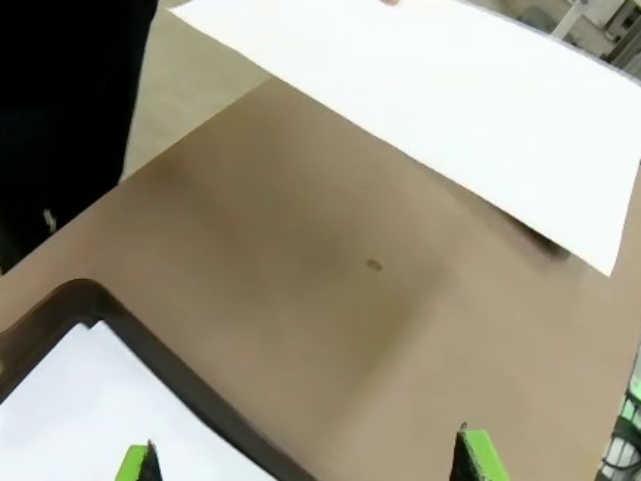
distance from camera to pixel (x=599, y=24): 328 centimetres
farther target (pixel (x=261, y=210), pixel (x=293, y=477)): pixel (x=261, y=210)
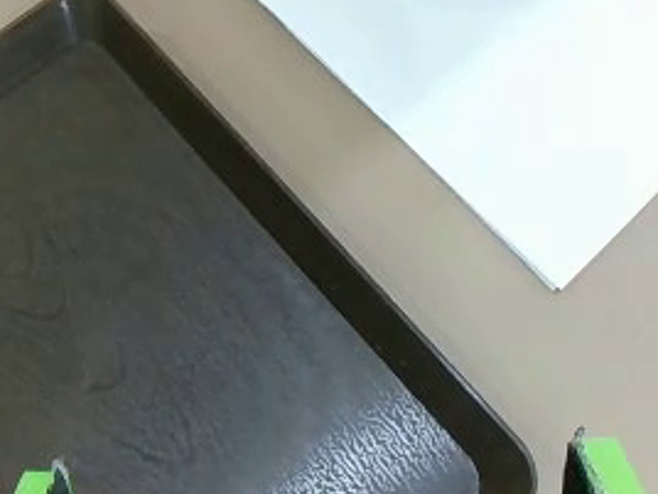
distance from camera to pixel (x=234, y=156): 47 centimetres
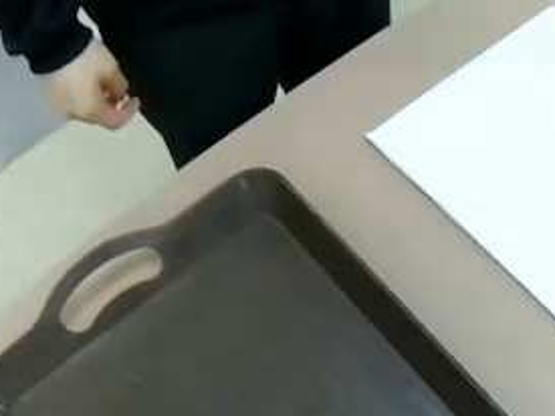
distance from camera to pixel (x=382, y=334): 46 centimetres
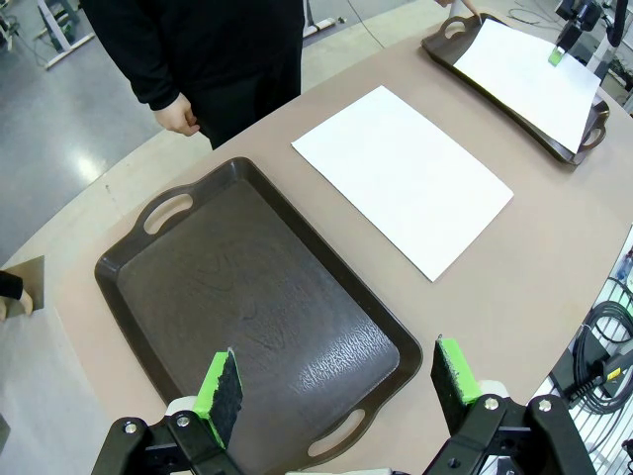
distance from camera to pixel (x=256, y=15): 58 centimetres
